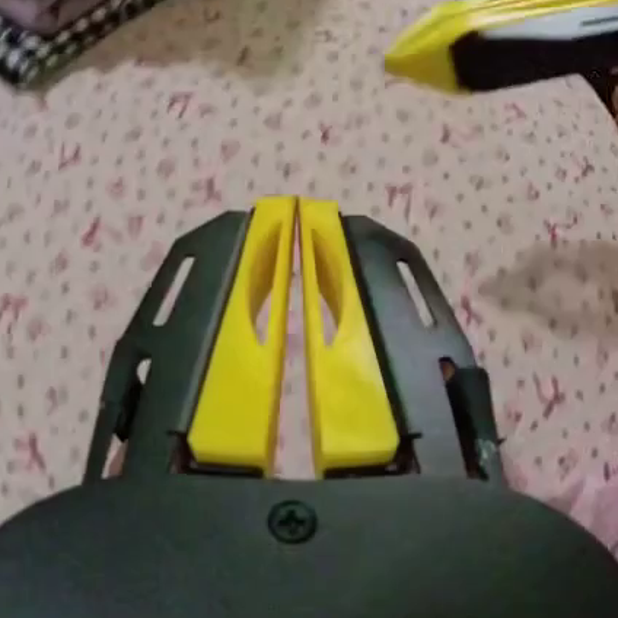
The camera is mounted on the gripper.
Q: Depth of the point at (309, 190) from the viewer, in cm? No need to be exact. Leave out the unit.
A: 30
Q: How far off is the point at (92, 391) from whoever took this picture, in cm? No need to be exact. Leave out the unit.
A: 25
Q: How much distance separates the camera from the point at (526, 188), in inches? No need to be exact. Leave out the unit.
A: 13
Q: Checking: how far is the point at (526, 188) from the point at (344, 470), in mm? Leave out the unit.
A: 338
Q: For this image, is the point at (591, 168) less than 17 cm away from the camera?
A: nope
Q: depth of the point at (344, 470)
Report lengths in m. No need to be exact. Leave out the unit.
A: 0.07
